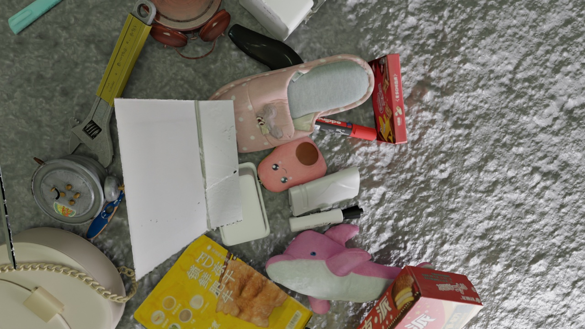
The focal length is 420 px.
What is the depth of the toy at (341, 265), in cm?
68.5
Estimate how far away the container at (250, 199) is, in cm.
66.6
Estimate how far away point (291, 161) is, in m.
0.645
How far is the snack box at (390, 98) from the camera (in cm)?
66.0
